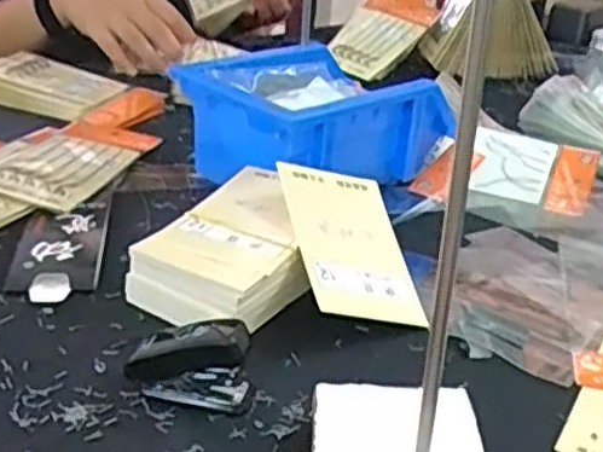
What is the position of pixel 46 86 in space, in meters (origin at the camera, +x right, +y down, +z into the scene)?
(-0.222, -0.121, 0.707)

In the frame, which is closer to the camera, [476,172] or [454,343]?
[454,343]

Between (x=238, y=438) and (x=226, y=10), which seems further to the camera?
(x=226, y=10)

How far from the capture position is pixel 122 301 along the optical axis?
0.439 metres

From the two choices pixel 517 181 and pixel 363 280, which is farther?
pixel 517 181

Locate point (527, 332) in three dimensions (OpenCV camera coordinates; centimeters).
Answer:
(12.1, 5.7, 42.9)

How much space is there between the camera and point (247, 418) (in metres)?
0.361

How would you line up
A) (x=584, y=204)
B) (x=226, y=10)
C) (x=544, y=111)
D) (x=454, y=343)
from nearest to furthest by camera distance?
(x=454, y=343) < (x=584, y=204) < (x=544, y=111) < (x=226, y=10)

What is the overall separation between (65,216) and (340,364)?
8.26 inches

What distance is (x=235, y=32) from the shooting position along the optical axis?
3.141 feet

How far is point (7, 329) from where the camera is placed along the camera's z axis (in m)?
0.414

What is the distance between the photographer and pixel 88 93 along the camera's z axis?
71.3 cm

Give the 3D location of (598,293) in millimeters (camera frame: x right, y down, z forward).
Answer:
(176, 40, 473)

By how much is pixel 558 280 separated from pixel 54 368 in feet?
0.945

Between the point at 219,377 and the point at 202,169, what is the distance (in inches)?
9.85

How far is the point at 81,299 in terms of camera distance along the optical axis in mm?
439

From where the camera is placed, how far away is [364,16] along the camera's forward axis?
34.93 inches

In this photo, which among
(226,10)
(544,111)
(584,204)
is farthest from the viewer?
(226,10)

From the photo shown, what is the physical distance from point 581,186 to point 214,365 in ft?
1.160

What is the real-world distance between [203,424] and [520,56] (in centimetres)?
62.8

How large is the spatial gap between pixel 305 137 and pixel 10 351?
20.9 cm

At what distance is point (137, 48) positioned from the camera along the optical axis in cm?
78.6

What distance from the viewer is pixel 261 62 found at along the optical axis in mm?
600
